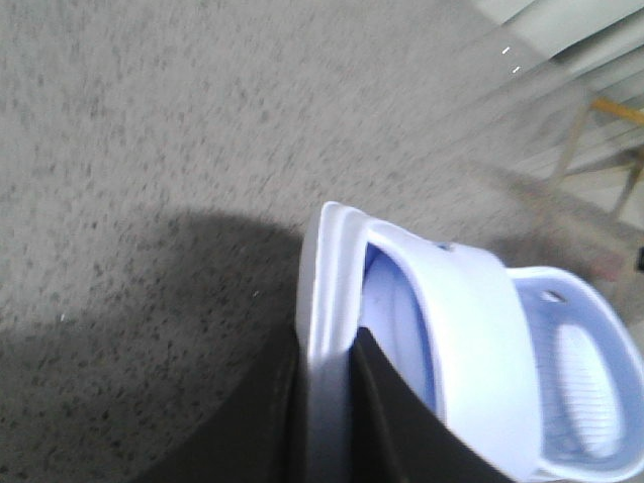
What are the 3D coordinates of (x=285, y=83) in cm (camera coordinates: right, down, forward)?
(-2.1, -9.0, 28.1)

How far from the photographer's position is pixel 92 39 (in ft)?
0.663

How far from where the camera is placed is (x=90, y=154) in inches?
7.35

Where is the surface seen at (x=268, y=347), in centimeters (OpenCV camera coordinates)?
(-1.1, 2.1, 10.0)

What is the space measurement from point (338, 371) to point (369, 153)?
0.232m

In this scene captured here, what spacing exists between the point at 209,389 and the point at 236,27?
187 millimetres

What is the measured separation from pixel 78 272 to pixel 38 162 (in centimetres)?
4.1

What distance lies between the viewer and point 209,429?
0.073m

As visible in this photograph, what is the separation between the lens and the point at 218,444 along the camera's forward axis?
0.069 meters

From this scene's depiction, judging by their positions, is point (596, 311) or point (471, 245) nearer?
point (596, 311)

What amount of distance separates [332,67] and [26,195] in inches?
8.25

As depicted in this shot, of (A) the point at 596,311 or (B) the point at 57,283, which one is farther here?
(A) the point at 596,311

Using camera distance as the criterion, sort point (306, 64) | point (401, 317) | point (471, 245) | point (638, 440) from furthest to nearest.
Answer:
1. point (471, 245)
2. point (306, 64)
3. point (638, 440)
4. point (401, 317)

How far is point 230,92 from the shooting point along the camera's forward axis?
0.247 metres

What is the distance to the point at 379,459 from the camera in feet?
0.232

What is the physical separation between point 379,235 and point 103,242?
102mm

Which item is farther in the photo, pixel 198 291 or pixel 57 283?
pixel 198 291

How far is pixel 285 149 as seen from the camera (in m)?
0.264

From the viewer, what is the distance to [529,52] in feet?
2.197

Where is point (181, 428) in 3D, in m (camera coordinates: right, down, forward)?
(-0.049, 0.066, 0.179)

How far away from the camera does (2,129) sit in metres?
0.167

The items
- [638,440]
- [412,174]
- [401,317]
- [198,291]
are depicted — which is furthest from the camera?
[412,174]

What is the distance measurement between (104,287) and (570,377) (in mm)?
201
